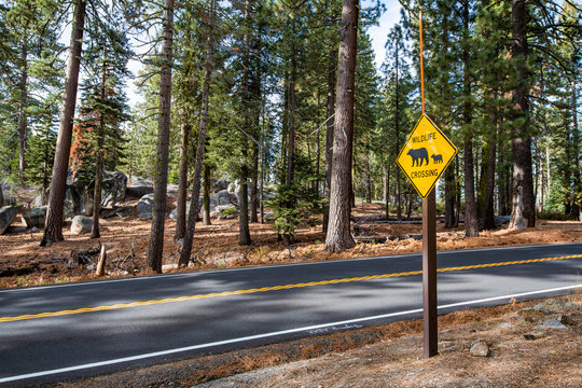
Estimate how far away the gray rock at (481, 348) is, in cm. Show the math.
Edge pixels: (469, 349), (490, 349)
True size: about 21.4 cm
Size in pixels = 490 - 469 = 21 px
Focal length: about 310 px
Distance = focal length * true size / size in pixels = 310 * 21.4 / 21 = 315.9 cm
